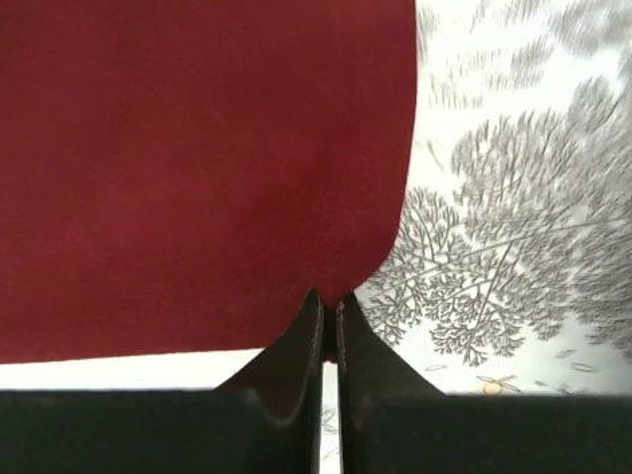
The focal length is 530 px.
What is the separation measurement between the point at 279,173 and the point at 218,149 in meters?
0.019

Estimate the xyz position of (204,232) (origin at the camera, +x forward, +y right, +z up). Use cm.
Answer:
(16.9, -3.5, 0.1)

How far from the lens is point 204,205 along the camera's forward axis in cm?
16.6

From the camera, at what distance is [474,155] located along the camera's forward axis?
15.9 centimetres

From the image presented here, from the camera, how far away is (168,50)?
15.0cm

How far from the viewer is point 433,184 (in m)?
0.163

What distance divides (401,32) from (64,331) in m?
0.148

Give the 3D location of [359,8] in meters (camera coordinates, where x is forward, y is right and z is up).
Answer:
(0.144, 0.012, 0.063)

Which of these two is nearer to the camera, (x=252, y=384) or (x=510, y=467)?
(x=510, y=467)

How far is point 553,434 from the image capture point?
3.2 cm

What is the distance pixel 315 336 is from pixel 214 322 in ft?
0.259

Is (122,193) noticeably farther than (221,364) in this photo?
No

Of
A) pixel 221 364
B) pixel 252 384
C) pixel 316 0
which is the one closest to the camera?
pixel 252 384

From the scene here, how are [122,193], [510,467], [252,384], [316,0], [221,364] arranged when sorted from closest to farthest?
[510,467]
[252,384]
[316,0]
[122,193]
[221,364]

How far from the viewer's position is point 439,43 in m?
0.149

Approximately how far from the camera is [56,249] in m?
0.174

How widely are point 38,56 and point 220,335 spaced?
0.101 m

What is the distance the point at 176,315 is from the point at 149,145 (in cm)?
5.7

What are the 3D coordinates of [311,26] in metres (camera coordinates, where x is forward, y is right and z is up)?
(0.145, -0.001, 0.058)

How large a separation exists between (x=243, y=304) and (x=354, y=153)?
0.202ft

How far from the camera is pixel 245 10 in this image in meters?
0.145

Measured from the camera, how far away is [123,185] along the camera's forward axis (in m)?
0.165

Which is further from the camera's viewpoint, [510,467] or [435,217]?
[435,217]
